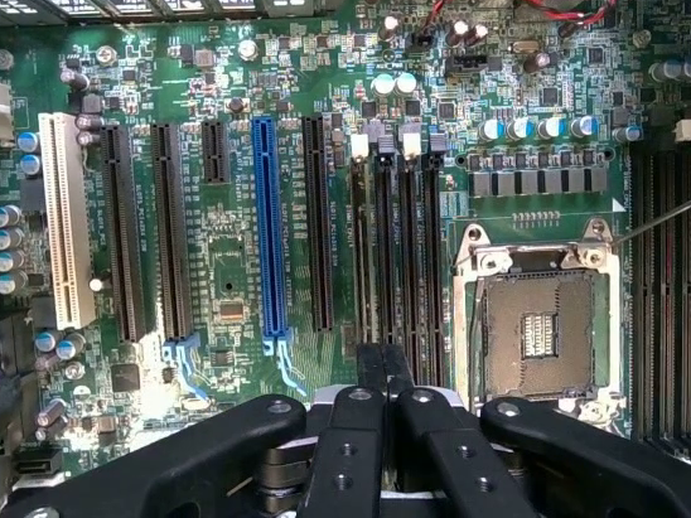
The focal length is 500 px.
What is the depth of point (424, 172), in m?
0.212
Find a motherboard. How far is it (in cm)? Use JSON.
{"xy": [250, 199], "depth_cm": 21.4}
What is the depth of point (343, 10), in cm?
21.0
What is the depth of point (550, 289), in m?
0.221
